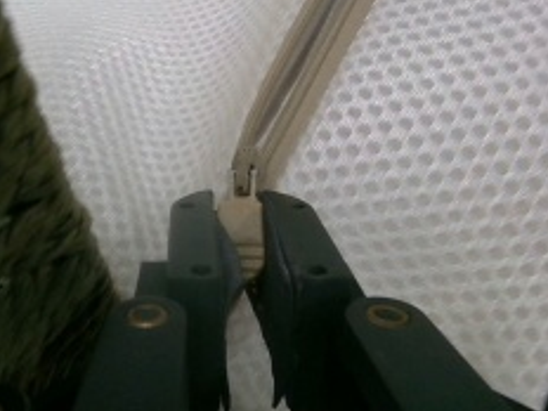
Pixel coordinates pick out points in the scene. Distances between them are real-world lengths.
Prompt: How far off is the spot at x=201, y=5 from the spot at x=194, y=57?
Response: Looks like 26mm.

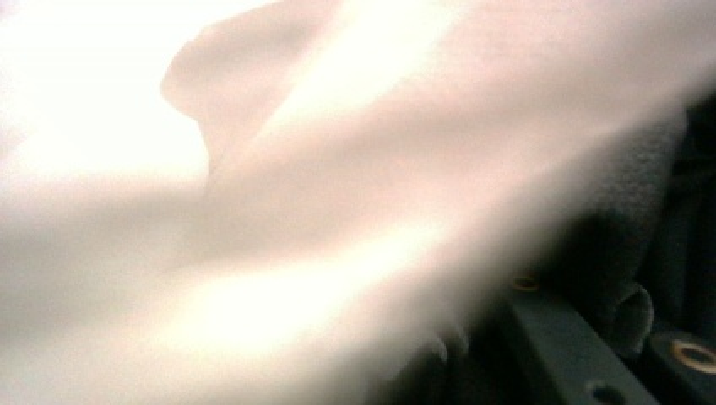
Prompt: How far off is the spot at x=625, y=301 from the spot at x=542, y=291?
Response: Looks like 15mm.

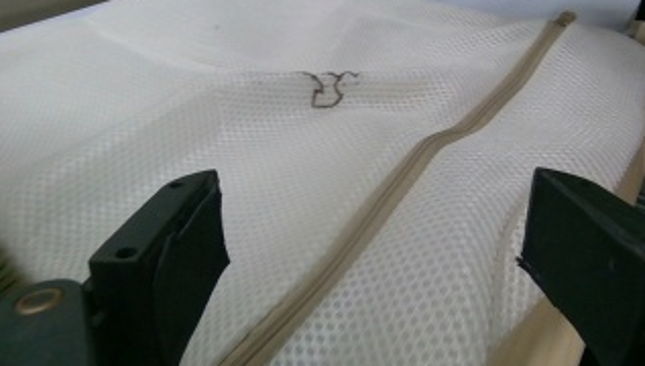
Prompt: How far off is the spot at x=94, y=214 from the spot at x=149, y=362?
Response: Looks like 167mm.

